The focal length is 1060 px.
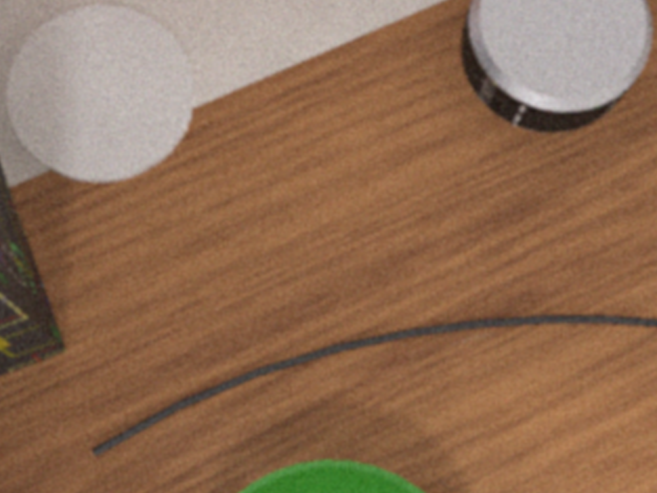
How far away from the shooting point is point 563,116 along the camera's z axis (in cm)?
49.4

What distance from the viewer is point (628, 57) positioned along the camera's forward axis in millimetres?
491

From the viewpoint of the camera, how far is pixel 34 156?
0.502 m

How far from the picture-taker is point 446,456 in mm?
473

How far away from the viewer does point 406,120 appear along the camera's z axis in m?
0.517

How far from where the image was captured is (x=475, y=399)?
0.481 m
